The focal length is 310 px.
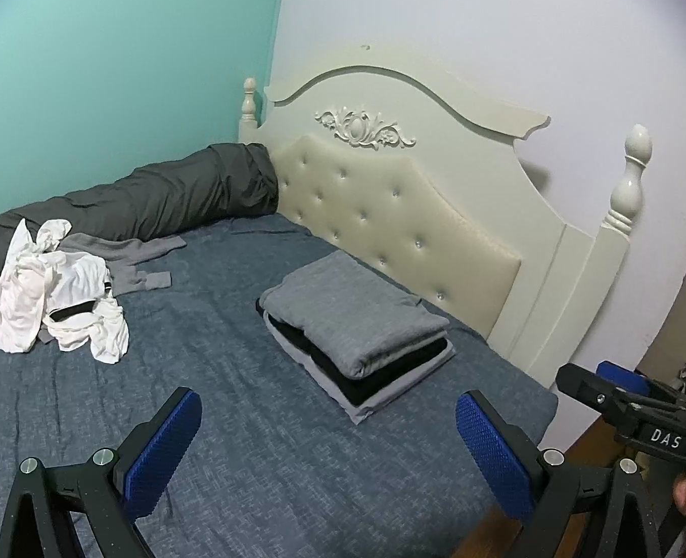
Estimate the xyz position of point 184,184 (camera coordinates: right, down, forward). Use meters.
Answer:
(-0.553, -0.343, 0.973)

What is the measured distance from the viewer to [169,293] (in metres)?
0.731

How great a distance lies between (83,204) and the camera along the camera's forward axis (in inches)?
31.52

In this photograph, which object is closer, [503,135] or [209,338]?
[503,135]

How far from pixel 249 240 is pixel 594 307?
0.980 metres

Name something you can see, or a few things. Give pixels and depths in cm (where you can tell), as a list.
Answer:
- headboard [408, 216]: 75.7 cm
- dark rolled duvet [125, 206]: 85.8 cm
- bed [276, 484]: 36.4 cm
- crumpled white garment [56, 297]
- flat grey garment [135, 256]: 83.0 cm

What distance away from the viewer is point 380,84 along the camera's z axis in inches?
27.62

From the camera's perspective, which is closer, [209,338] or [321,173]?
[209,338]

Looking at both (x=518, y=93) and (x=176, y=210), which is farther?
(x=176, y=210)

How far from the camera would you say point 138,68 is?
812mm

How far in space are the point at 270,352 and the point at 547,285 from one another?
0.584 metres

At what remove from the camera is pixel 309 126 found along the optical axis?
94.3 cm

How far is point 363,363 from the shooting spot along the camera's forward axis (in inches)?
17.32

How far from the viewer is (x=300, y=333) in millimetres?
573

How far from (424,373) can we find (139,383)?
0.541 m

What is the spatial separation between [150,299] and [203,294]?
146 millimetres

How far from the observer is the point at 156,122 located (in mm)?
990

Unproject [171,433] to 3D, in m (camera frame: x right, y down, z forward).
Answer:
(-0.054, 0.049, 0.080)
